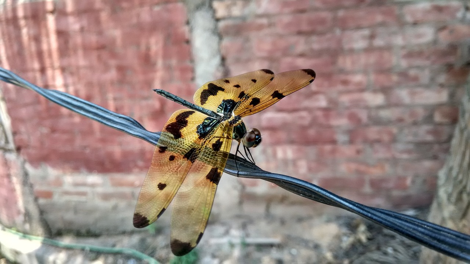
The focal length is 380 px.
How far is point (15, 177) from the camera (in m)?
1.726
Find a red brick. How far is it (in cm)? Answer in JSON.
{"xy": [418, 96], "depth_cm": 137.8}
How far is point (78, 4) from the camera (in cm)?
144.8
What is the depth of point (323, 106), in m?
1.455
